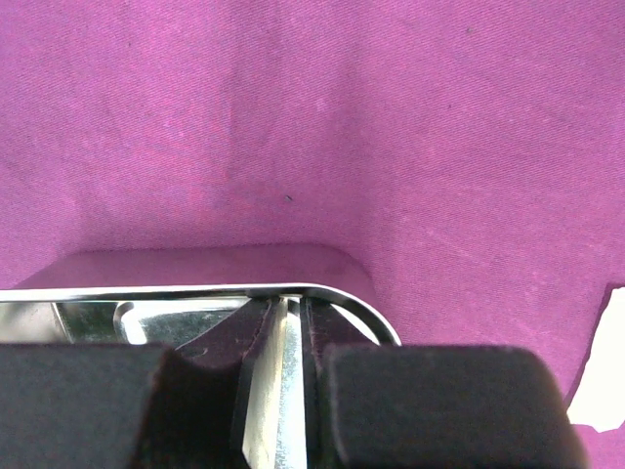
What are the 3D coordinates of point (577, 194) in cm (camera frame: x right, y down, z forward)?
(9.2, -1.3, 12.9)

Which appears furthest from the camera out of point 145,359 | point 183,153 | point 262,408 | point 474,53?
point 183,153

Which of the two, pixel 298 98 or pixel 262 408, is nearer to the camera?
pixel 262 408

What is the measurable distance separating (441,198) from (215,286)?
0.08m

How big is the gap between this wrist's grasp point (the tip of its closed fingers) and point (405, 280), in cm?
4.4

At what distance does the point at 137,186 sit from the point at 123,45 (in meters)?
0.05

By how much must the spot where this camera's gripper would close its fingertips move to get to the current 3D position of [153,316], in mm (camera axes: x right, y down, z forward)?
(-63, 18, 20)

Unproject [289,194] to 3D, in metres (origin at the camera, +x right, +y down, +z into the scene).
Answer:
(-0.007, -0.014, 0.140)

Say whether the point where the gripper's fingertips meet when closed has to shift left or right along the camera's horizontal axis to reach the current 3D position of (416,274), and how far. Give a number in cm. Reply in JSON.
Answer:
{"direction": "right", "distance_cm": 4.8}

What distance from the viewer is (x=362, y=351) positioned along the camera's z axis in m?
0.03

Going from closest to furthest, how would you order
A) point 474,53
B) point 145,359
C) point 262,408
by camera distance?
point 145,359 → point 262,408 → point 474,53

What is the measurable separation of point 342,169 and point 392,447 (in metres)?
0.11

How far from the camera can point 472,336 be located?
0.512 ft

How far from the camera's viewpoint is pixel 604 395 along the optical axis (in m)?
0.16

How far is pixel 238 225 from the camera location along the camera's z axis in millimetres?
148

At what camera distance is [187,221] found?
14.9 cm

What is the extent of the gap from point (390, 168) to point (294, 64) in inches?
1.85

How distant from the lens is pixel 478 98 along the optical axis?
0.12 m

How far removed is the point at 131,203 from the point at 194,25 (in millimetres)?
70

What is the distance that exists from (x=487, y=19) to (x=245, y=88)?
0.08m

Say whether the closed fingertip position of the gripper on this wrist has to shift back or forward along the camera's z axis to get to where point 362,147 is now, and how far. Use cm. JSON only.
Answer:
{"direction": "back", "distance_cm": 1.8}

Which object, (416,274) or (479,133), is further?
(416,274)

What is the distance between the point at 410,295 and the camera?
0.15 m

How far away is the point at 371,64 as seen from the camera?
12.0 cm

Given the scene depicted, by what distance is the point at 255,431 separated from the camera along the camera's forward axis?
84 mm

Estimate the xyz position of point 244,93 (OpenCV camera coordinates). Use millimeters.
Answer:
(-22, -47, 128)
